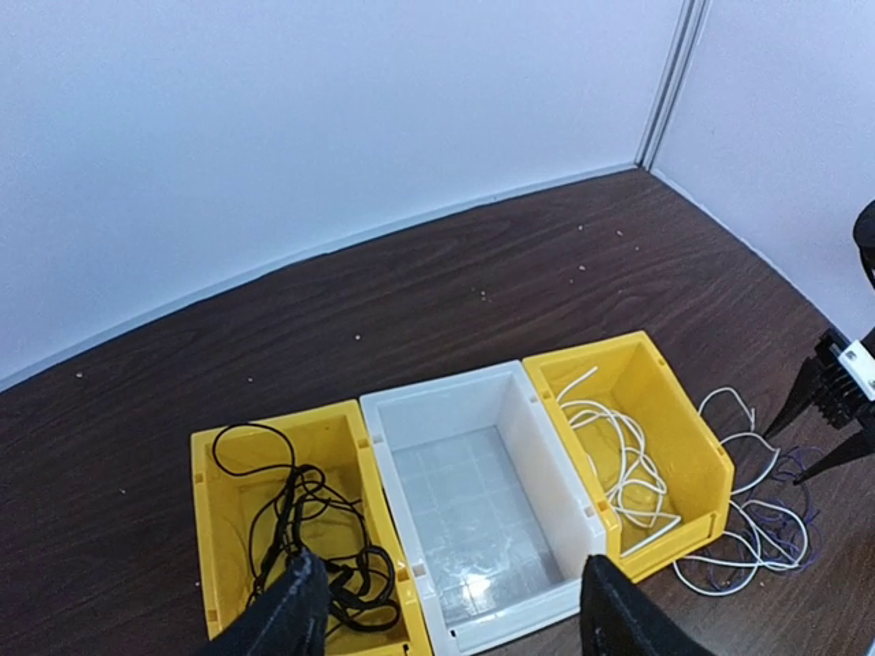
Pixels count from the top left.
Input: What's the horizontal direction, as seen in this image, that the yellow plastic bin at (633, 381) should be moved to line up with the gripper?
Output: Left.
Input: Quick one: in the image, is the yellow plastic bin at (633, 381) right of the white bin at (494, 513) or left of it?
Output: Right.
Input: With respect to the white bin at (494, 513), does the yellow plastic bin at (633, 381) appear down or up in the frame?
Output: Up.
